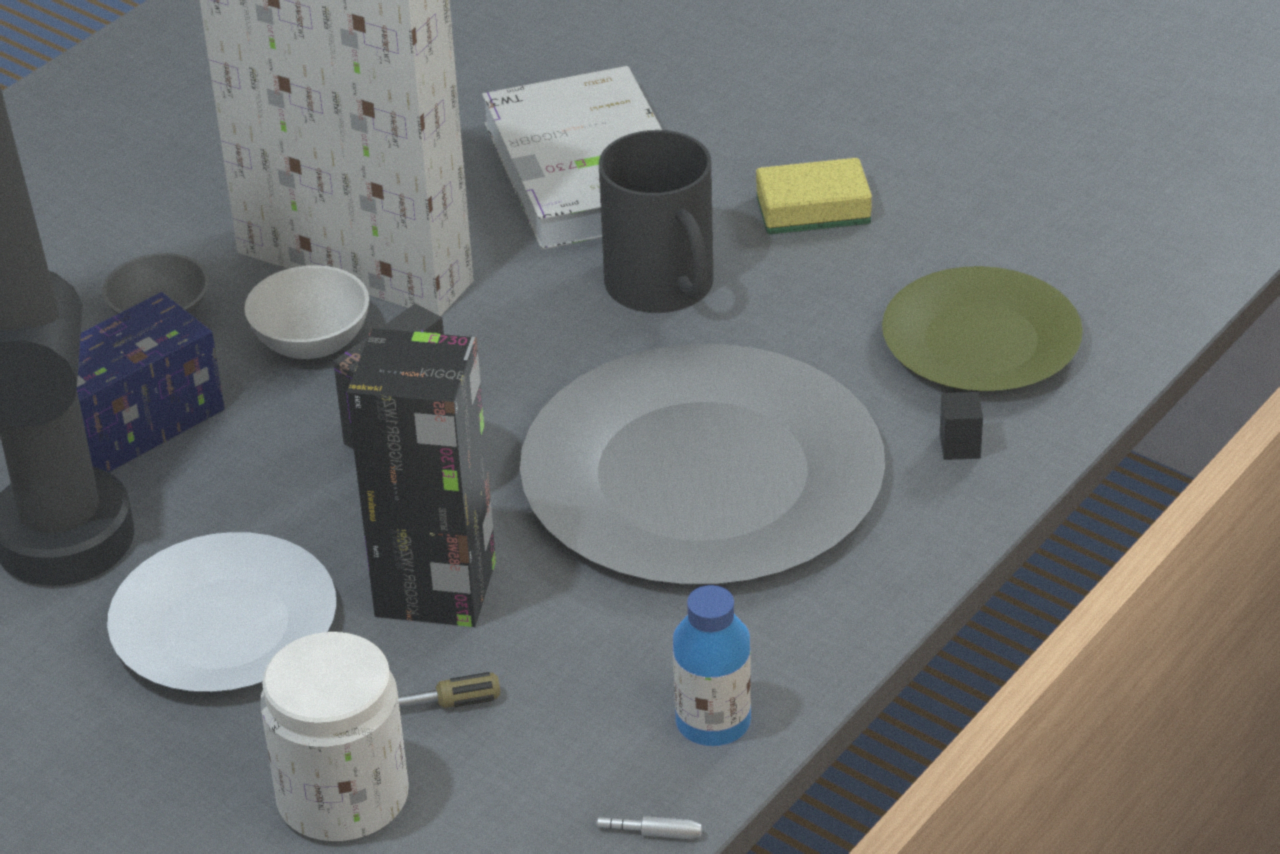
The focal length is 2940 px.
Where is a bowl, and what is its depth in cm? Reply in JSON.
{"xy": [154, 279], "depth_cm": 234.1}
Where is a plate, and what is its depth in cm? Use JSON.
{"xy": [702, 463], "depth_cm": 216.0}
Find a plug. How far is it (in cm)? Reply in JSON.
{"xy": [656, 826], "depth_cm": 188.3}
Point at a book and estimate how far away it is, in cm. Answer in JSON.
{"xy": [564, 146], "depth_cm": 242.6}
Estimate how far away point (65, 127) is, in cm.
252.4
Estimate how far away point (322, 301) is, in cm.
230.9
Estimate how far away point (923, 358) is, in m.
2.234
